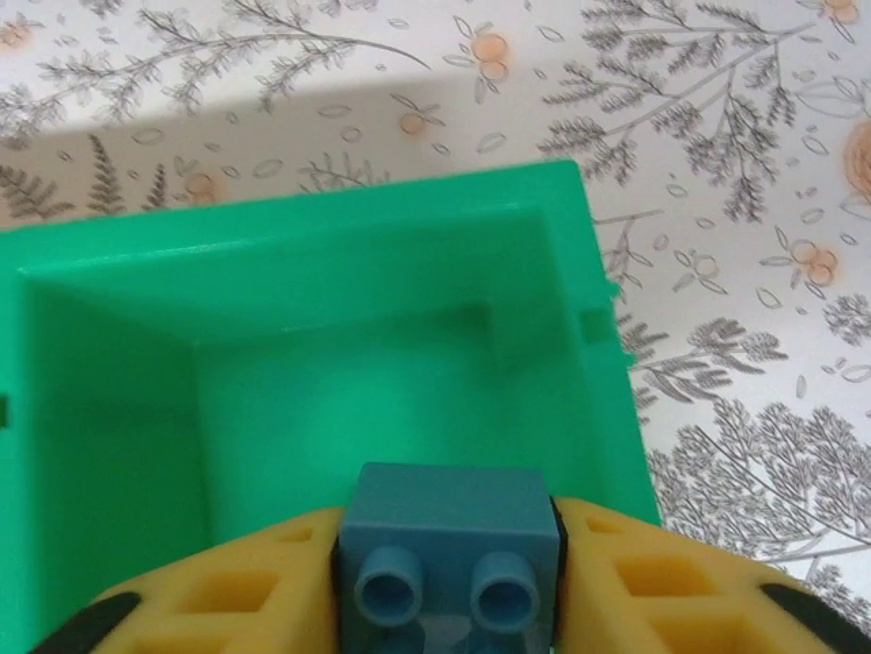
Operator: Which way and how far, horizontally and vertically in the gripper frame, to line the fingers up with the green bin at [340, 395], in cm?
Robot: left by 3.2 cm; down by 2.1 cm
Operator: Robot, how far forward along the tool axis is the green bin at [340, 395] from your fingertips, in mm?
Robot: about 76 mm
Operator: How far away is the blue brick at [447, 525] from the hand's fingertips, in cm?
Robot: about 1.9 cm
